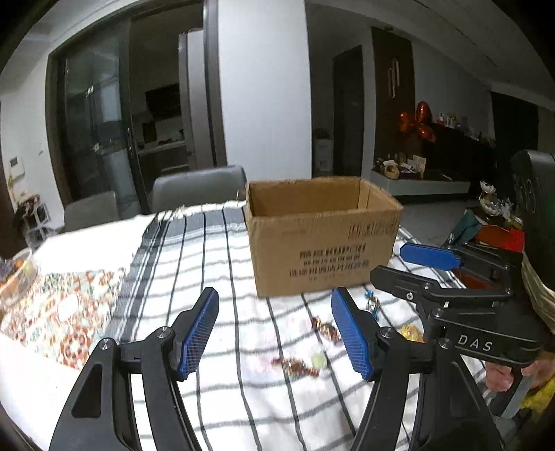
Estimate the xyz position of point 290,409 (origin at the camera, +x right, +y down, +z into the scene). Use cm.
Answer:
(1.8, 20.1, 18.6)

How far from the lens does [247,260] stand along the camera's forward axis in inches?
17.16

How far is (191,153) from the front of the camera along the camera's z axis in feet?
4.92

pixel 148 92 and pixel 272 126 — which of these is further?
pixel 148 92

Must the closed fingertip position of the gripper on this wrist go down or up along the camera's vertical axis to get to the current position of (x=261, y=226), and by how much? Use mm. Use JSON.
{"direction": "up", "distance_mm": 47}

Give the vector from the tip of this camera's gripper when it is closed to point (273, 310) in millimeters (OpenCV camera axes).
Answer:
(-2, 82, 192)

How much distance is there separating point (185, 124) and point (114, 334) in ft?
5.12

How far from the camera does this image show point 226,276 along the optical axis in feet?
1.29

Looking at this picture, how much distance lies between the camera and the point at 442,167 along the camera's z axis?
7.393ft

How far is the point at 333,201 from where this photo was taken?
0.41 meters

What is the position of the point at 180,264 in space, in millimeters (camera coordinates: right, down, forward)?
(-204, 63, 428)

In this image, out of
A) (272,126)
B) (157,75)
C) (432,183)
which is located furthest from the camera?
(157,75)

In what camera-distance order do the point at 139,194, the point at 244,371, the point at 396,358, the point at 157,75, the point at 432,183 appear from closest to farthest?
1. the point at 396,358
2. the point at 244,371
3. the point at 139,194
4. the point at 432,183
5. the point at 157,75

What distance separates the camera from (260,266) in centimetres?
30.0

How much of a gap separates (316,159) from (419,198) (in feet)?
5.93

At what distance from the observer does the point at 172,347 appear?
72 mm

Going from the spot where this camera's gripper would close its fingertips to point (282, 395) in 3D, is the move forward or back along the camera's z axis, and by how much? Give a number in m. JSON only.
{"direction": "forward", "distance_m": 0.072}

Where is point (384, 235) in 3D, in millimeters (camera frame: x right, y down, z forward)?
(166, -1, 294)

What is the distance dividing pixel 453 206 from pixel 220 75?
3.27 m

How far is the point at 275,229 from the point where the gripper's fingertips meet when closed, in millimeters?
145

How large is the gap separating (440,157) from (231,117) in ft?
9.21

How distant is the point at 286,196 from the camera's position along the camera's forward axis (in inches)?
15.70

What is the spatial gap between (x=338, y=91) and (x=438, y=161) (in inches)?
72.98

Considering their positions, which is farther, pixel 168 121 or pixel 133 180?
pixel 168 121

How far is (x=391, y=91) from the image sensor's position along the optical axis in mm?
1774

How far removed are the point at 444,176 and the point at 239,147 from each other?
2.81 m

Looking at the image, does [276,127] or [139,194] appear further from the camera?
[139,194]
